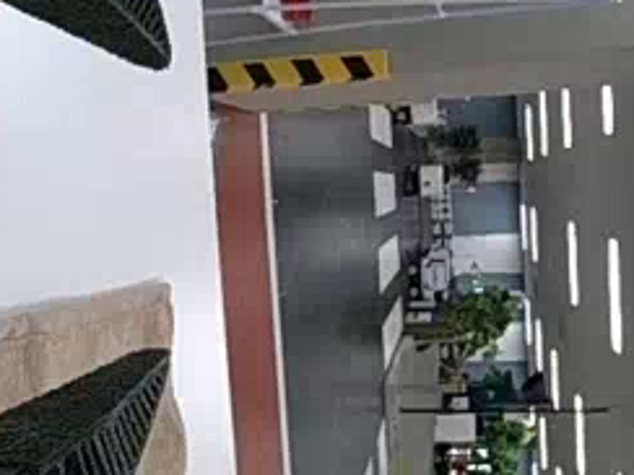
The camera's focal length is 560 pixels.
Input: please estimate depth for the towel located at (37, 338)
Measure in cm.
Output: Around 34 cm.
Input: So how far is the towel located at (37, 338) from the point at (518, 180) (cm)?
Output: Around 948 cm.
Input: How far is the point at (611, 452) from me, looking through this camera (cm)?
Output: Around 634 cm.
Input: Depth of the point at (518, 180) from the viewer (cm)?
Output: Around 907 cm.
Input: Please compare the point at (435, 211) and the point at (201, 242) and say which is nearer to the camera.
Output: The point at (201, 242).
